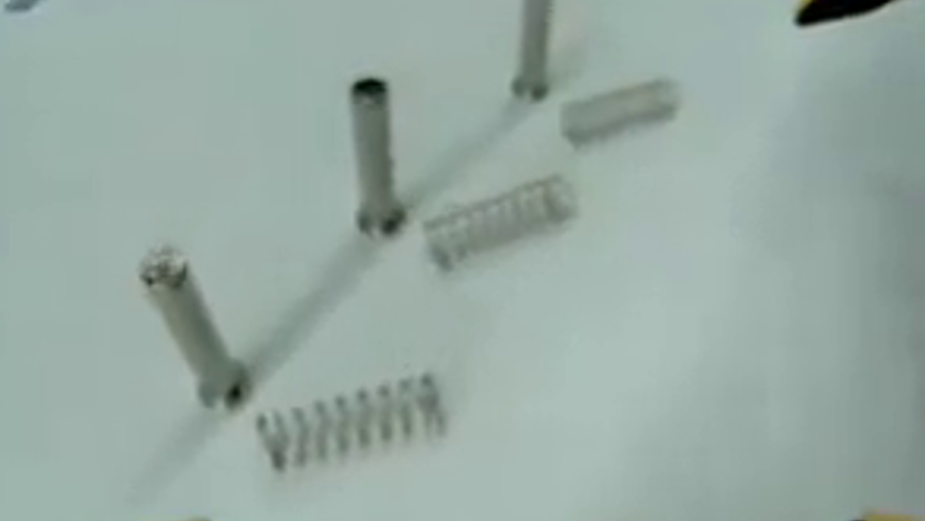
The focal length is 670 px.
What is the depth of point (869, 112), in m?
0.307
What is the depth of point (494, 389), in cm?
18.9
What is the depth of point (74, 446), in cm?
15.8
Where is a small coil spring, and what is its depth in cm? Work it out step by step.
Location: (462, 235)
Edge pixels: (430, 248), (571, 191)
Size in pixels = √((571 - 430)² + (248 - 191)²) = 152 px
Actual size ≈ 5.3 cm
Distance from the camera = focal length × actual size / size in pixels = 670 × 5.3 / 152 = 23.4 cm
